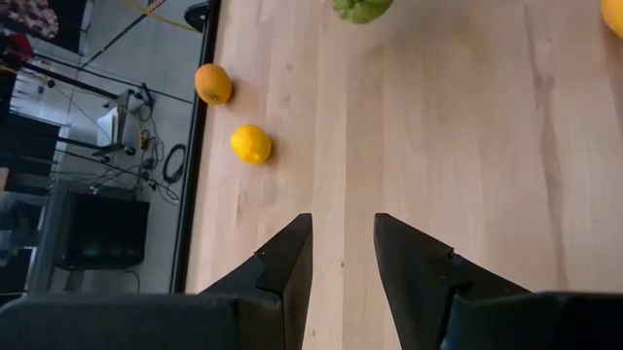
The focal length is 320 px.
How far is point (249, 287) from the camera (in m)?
0.06
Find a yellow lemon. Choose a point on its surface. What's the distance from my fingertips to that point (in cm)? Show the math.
Where the fingertips would meet: at (343, 233), depth ~ 11.0 cm
Yellow lemon: at (251, 145), depth ~ 41.9 cm
Forward = object depth - fingertip depth = 41.9 - 11.0 = 30.9 cm
Right of the fingertips ~ -9.3 cm
Down from the fingertips ~ -6.3 cm
Straight-line distance = sqrt(forward**2 + right**2 + down**2) = sqrt(30.9**2 + (-9.3)**2 + (-6.3)**2) = 32.9 cm
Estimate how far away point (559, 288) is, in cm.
23.1
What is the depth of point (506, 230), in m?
0.26
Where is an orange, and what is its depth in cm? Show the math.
Position in the image: (212, 82)
Edges: (213, 64), (213, 104)
Size in pixels = 104 - 64 = 40 px
Physical size ~ 6.4 cm
Distance = focal length * physical size / size in pixels = 320 * 6.4 / 40 = 51.2 cm
